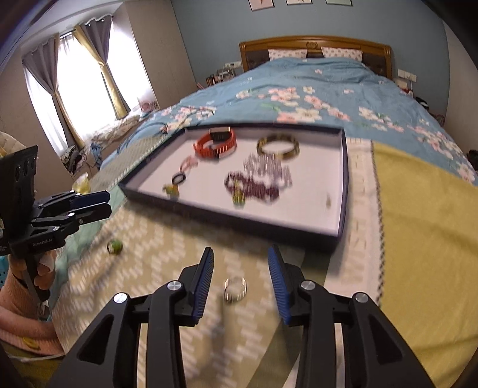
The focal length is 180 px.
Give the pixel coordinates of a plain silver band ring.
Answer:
(235, 289)

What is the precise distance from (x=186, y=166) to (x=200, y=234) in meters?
0.137

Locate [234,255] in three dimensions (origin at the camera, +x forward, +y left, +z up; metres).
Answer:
(0.158, 0.005, -0.043)

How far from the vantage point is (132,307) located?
0.211 ft

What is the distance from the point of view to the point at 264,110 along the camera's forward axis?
1.654 ft

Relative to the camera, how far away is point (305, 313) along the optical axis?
6.4cm

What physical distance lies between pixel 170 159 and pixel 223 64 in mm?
2553

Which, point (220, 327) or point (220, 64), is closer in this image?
point (220, 327)

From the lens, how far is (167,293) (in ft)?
0.232

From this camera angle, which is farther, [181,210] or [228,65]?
[228,65]

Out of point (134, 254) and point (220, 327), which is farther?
point (134, 254)

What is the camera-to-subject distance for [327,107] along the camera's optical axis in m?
0.554

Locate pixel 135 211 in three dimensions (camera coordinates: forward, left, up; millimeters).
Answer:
(232, 149, -7)

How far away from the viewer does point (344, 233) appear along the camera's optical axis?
146 millimetres

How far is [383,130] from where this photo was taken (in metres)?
0.403

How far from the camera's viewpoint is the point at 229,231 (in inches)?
6.96

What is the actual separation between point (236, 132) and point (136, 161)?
23.4 cm

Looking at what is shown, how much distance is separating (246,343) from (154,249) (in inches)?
5.26
